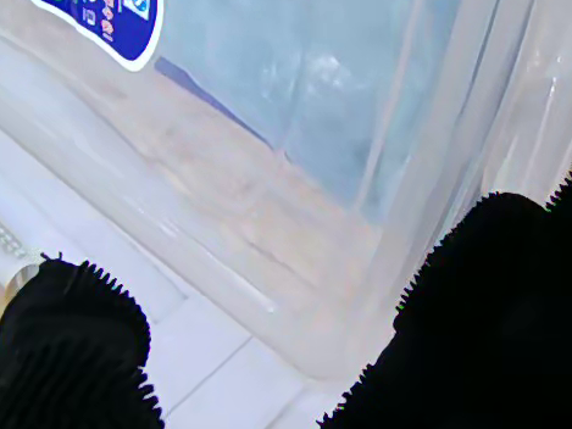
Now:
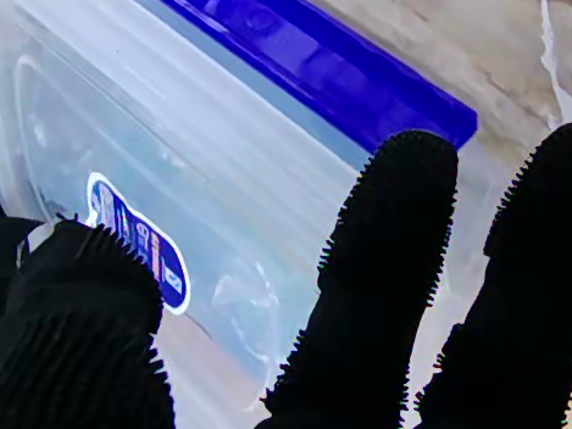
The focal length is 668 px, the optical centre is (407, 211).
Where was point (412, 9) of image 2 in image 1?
out of view
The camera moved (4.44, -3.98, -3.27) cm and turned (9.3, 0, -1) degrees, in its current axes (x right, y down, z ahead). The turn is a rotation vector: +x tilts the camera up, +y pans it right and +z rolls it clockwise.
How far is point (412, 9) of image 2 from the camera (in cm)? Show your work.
In image 1: out of view, so can't triangulate
Depth by eye ≈ 20.6 cm
